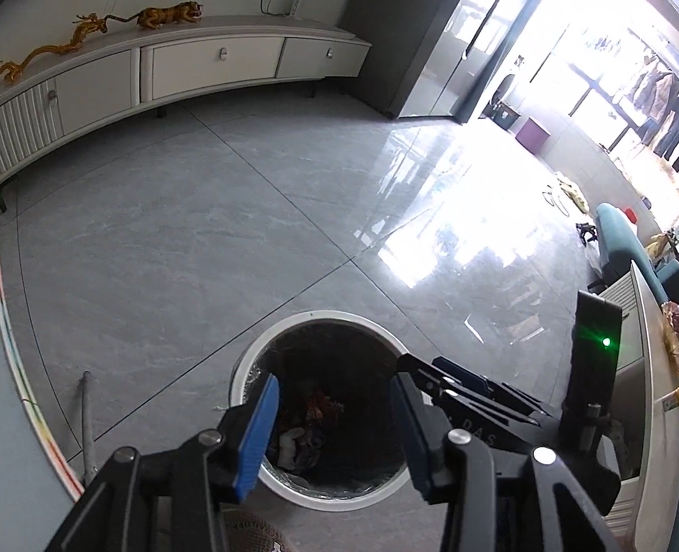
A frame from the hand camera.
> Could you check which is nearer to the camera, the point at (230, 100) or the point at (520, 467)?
The point at (520, 467), it seems.
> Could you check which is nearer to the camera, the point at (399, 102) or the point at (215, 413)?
The point at (215, 413), it seems.
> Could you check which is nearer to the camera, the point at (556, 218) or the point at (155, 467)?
The point at (155, 467), it seems.
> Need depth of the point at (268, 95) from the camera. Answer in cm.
Estimated at 126.9 centimetres.
